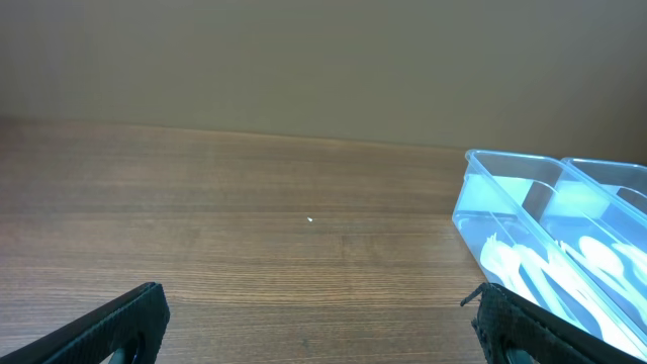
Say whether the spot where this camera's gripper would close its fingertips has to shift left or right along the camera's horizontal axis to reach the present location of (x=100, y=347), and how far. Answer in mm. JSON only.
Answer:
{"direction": "left", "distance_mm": 46}

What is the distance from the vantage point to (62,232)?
13.42 inches

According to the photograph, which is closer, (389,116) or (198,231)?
(198,231)

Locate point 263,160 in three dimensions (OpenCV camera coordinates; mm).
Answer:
(-97, -36, 530)

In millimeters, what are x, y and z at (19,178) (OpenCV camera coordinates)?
(-384, -5, 410)

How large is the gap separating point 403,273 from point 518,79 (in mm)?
478

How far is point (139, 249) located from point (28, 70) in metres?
0.425

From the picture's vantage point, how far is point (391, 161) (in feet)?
1.919

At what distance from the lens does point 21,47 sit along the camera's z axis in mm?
506

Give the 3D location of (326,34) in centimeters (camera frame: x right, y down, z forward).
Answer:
(0.4, -24.3, 53.8)

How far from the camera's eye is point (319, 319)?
0.289 meters

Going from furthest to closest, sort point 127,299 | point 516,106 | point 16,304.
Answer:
1. point 516,106
2. point 16,304
3. point 127,299

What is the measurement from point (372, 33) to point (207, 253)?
0.430 m

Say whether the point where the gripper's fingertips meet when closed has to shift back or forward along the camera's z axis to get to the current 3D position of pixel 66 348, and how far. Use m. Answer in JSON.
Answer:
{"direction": "back", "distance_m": 0.035}

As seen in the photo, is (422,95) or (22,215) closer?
(22,215)

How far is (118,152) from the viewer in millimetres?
496

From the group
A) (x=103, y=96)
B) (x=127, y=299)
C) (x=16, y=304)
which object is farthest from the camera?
(x=103, y=96)

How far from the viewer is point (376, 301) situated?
31.4 centimetres

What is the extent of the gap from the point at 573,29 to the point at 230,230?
0.662 m

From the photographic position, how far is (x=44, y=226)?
344 mm

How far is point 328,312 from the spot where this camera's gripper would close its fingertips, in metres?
0.217

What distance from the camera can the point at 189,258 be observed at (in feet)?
1.088

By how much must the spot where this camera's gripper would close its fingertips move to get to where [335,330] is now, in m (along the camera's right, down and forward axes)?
(0.011, 0.093, 0.186)

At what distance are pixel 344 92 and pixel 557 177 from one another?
35.3 cm

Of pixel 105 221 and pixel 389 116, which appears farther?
pixel 389 116

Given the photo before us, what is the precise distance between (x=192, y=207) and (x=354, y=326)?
24.0 centimetres

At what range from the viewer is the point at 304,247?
1.206 feet
